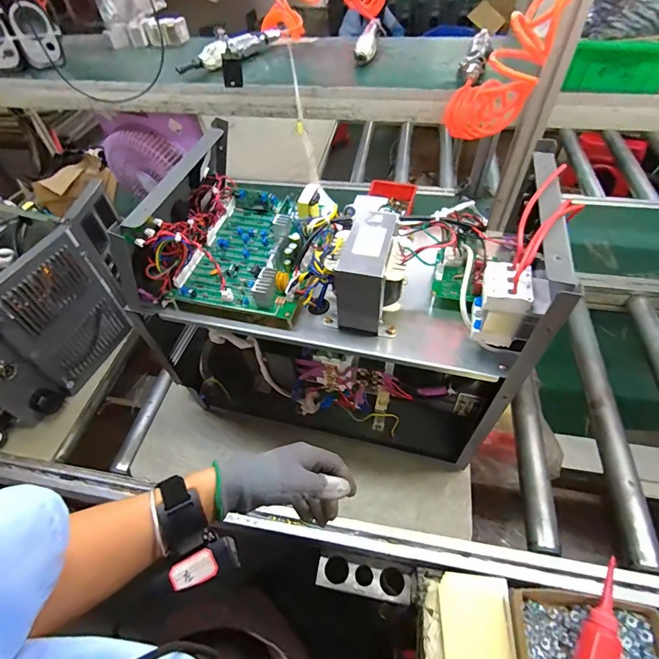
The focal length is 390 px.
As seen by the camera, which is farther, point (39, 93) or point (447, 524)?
point (39, 93)

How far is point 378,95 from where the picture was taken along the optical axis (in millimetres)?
728

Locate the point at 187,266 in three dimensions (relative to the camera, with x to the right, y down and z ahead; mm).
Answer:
(-197, -87, 536)

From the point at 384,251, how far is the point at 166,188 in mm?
278

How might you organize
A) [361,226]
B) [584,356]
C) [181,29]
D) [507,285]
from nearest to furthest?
[507,285] < [361,226] < [584,356] < [181,29]

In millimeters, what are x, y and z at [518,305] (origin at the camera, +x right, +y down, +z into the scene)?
(189, -24, 385)

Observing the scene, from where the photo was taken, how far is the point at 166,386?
809 mm

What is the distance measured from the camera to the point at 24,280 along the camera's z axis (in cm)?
64.2

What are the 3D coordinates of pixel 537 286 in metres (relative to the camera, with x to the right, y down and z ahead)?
(0.211, -0.044, 0.392)

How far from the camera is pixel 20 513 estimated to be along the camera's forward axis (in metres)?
0.229

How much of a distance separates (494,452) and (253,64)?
985 mm

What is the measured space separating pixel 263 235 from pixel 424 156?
148.9 cm

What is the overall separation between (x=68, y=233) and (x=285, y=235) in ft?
1.432

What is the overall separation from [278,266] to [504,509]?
120.7cm

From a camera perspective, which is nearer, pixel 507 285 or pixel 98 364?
pixel 507 285

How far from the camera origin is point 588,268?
93.2 centimetres

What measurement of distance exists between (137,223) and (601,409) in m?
0.844

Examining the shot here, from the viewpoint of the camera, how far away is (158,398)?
80.1 centimetres

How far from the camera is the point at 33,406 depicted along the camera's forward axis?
0.755m

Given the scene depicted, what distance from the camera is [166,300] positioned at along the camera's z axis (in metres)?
0.526

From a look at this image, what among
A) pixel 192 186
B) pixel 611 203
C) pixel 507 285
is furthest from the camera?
pixel 611 203

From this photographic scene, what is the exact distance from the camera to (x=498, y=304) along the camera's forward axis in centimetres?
38.9

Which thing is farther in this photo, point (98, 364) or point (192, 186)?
point (98, 364)
